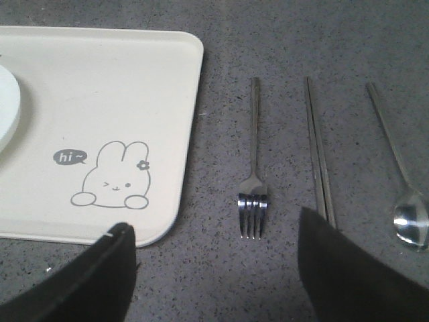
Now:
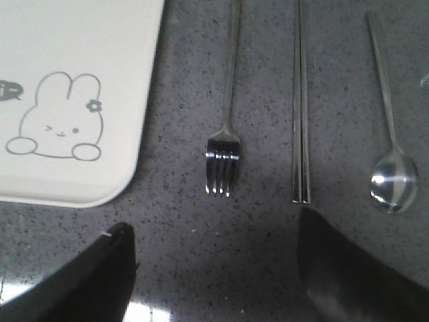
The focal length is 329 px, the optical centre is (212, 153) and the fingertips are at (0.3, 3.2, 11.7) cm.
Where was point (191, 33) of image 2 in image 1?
[220, 107]
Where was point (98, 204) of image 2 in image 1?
[143, 245]
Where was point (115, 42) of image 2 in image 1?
[160, 117]
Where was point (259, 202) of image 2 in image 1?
[289, 243]
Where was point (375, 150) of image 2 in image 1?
[392, 194]
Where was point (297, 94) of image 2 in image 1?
[314, 149]
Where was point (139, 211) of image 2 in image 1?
[180, 252]
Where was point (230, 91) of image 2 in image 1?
[255, 148]
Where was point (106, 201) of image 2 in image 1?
[151, 242]
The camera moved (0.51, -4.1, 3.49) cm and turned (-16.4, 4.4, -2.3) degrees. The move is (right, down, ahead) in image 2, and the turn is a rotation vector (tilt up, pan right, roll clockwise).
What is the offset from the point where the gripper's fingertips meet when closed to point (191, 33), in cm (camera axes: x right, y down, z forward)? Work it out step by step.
In image 1: (220, 107)
Lens distortion: small
Corrected for the turn = (220, 107) rotated by (16.4, -4.4, 2.3) degrees = (198, 4)
Parallax in y = 4 - 33 = -29 px
Pixels from centre = 4 - 153 = -149 px
Depth = (focal length * move down - pixels from centre * move ahead) / parallax = (329 * (-4.1) - (-149) * 3.49) / (-29) = (-1348.9 - (-520.01)) / (-29) = -828.89 / (-29) = 28.6 cm
Right of the camera = (x - centre x) * depth / focal length = (191 - 212) * 28.6 / 329 = -1.8 cm
Down from the camera = (y - centre y) * depth / focal length = (33 - 153) * 28.6 / 329 = -10.4 cm
From the fingertips = (right, down, depth) - fingertips = (-1.8, -10.4, 28.6) - (0.3, 3.2, 11.7) = (-2.1, -13.6, 16.9) cm
Between the fingers? no
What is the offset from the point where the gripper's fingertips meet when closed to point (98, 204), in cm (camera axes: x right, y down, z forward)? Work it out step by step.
In image 1: (143, 245)
Lens distortion: small
Corrected for the turn = (143, 245) rotated by (16.4, -4.4, 2.3) degrees = (117, 146)
Parallax in y = 146 - 204 = -58 px
Pixels from centre = 146 - 153 = -7 px
Depth = (focal length * move down - pixels from centre * move ahead) / parallax = (329 * (-4.1) - (-7) * 3.49) / (-58) = (-1348.9 - (-24.43)) / (-58) = -1324.47 / (-58) = 22.8 cm
Right of the camera = (x - centre x) * depth / focal length = (98 - 212) * 22.8 / 329 = -7.9 cm
Down from the camera = (y - centre y) * depth / focal length = (204 - 153) * 22.8 / 329 = 3.5 cm
From the fingertips = (right, down, depth) - fingertips = (-7.9, 3.5, 22.8) - (0.3, 3.2, 11.7) = (-8.2, 0.3, 11.1) cm
Between the fingers? no
